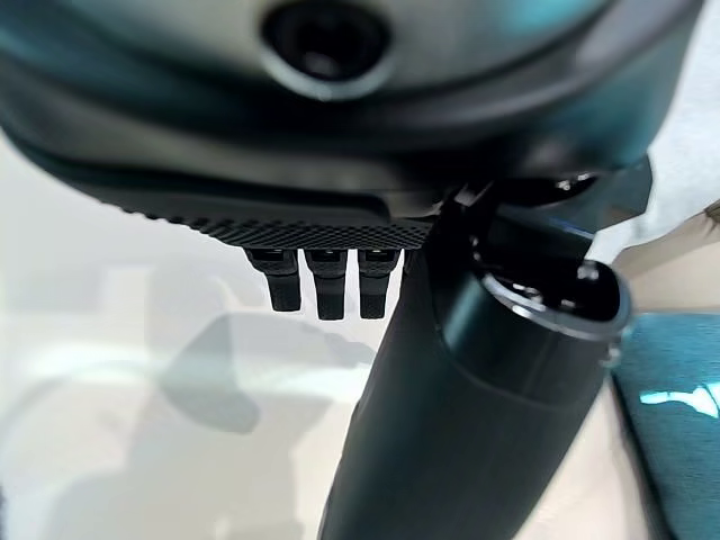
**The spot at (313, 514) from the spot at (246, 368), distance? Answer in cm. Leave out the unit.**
9.5

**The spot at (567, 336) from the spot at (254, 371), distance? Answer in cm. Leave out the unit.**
18.8

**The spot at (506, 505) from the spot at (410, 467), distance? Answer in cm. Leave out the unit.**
2.6

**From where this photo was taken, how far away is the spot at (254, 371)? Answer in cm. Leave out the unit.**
20.8

